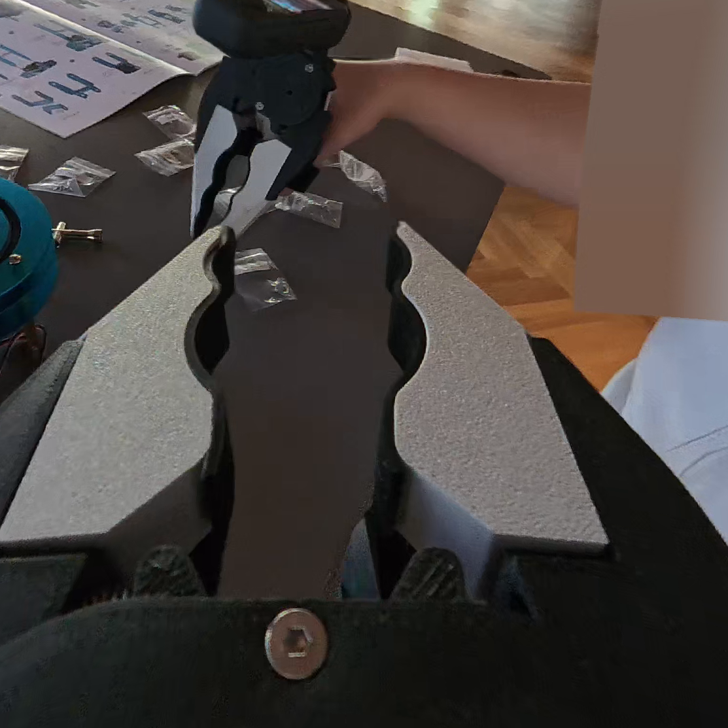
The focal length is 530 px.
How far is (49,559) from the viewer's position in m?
0.063

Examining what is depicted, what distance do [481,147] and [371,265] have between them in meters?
0.125

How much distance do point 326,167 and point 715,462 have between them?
0.395 metres

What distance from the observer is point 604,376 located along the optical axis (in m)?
2.058

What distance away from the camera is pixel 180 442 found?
0.075 metres

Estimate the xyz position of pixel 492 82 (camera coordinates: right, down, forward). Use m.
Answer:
(0.097, -0.216, 0.379)

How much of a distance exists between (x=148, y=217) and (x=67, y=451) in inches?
14.65

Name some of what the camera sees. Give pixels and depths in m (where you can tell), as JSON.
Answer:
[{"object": "open instruction booklet", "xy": [66, 49], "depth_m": 0.504}, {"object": "small clear bag", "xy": [263, 277]}]

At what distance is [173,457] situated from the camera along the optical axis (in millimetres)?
74

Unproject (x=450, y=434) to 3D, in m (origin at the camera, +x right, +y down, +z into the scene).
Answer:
(0.012, 0.009, 0.080)

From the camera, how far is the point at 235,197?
363 millimetres

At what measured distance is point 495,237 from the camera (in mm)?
2448

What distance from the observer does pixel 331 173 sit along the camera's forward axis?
0.502 meters

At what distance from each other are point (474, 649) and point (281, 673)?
0.018m

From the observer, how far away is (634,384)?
32.9 centimetres
